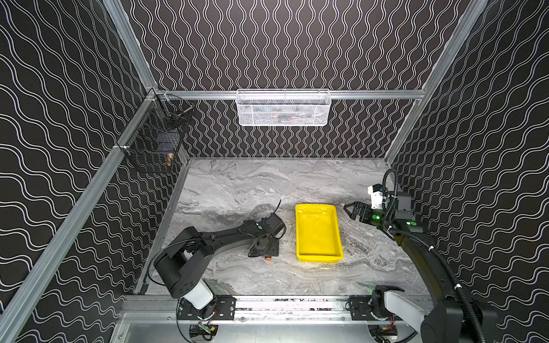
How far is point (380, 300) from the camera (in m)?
0.673
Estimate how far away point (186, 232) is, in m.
0.481
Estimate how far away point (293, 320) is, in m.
0.748
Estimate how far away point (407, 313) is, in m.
0.550
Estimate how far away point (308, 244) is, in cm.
90.1
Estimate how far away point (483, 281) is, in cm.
67.7
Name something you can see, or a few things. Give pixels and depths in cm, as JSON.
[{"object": "aluminium base rail", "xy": [265, 313], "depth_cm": 75.1}, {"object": "yellow plastic bin", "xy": [319, 238], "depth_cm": 90.5}]
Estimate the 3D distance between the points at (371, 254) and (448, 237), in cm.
29.0
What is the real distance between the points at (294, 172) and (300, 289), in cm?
58.7
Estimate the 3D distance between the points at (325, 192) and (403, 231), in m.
0.542
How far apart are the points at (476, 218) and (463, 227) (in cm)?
7.1
